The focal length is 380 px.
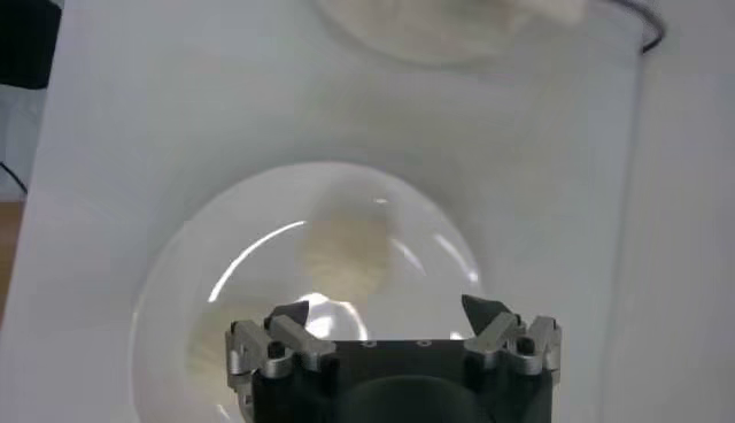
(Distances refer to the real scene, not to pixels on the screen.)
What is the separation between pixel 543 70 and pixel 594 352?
0.33m

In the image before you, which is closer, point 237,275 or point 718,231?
point 237,275

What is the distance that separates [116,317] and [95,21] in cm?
23.8

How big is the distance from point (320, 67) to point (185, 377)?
29.6 cm

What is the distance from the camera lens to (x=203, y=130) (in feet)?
1.06

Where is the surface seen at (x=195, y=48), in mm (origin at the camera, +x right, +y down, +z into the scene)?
(-149, -145, 321)

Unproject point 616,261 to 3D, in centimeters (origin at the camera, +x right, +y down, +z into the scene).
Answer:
(29.5, 5.2, 45.1)

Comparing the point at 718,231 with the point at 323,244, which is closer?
the point at 323,244

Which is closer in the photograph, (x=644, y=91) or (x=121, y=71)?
(x=121, y=71)

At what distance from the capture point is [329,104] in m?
0.35

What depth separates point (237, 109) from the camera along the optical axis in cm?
33.0

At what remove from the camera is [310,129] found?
0.35 meters

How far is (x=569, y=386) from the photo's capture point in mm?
433

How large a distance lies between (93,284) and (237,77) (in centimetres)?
20.7

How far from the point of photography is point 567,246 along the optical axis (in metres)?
0.43

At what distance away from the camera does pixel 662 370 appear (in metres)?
0.47

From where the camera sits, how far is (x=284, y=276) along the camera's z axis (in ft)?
1.10

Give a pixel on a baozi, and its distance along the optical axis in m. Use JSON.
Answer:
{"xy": [346, 253], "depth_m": 0.351}
